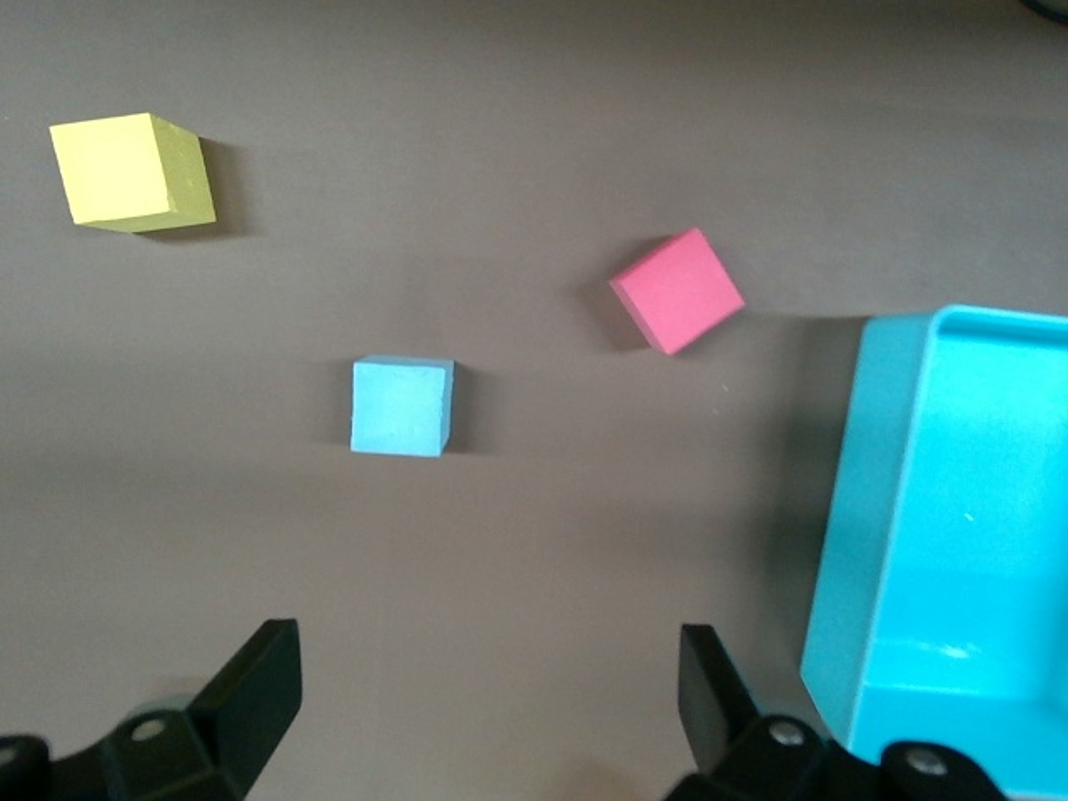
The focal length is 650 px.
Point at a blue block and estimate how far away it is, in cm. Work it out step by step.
Pixel: (403, 396)
Edge pixels: (399, 455), (404, 358)
Apparent size = sqrt((404 - 399)^2 + (455 - 358)^2) = 97 px
Actual size ≈ 6.5 cm
Distance from the camera = focal length * actual size / apparent size = 650 * 6.5 / 97 = 43.6 cm
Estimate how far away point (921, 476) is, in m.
0.50
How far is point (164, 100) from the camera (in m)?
0.45
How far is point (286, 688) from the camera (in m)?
0.14
